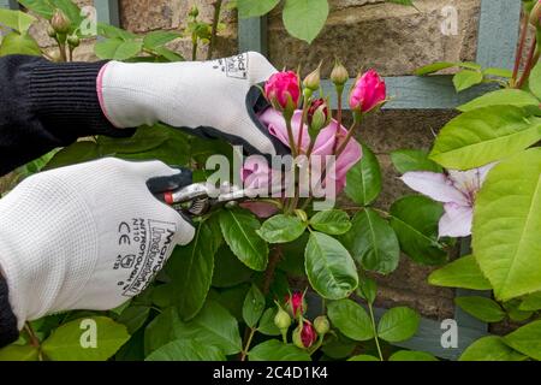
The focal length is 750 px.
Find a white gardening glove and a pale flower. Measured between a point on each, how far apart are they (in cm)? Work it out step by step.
White gardening glove: pixel (191, 98), depth ≈ 66.2 cm
Pale flower: pixel (451, 195), depth ≈ 64.2 cm
Gap across the image ≈ 24.0 cm
Depth gap = 66.2 − 64.2 = 2.0 cm
Distance = √(gap across the image² + depth gap²) = √(24.0² + 2.0²) = 24.1 cm
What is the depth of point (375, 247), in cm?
67.7
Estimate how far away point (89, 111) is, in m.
0.677
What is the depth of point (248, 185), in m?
0.646
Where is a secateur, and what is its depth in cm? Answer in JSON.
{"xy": [200, 194], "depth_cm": 64.1}
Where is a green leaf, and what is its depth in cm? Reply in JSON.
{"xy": [195, 268], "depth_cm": 67.5}
